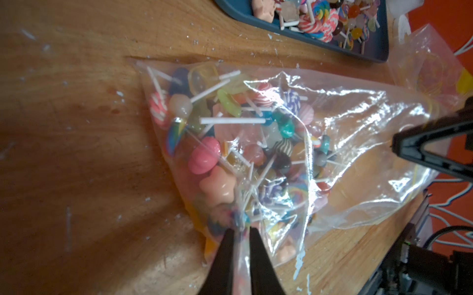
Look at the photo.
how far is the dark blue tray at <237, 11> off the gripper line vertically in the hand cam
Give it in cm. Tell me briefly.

Jog 12 centimetres up.

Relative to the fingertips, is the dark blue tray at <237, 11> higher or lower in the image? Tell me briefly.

In the image, the dark blue tray at <237, 11> appears higher than the fingertips.

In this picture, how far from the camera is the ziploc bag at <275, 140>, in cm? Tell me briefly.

12 centimetres from the camera.

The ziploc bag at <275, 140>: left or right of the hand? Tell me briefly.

right

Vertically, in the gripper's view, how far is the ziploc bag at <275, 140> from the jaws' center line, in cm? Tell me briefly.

You need 3 centimetres up.

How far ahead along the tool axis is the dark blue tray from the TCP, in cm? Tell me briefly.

The dark blue tray is 10 centimetres ahead.

